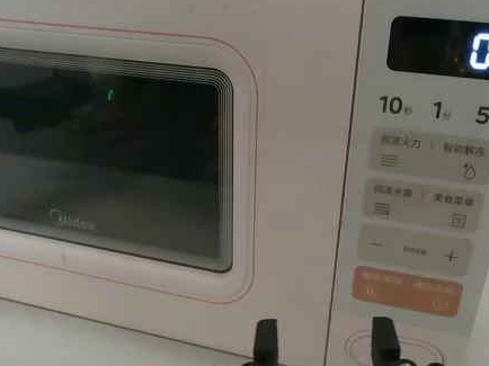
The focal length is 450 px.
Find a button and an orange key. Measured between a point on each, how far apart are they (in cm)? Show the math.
Button: pixel (423, 354), depth ≈ 25.5 cm
Orange key: pixel (410, 294), depth ≈ 24.3 cm
Difference in the image plane ≈ 3.9 cm
Depth difference = 25.5 − 24.3 = 1.2 cm
Straight-line distance = √(difference in the image plane² + depth difference²) = √(3.9² + 1.2²) = 4.1 cm
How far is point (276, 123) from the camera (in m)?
0.226
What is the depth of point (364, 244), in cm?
23.9
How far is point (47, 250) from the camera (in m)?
0.301
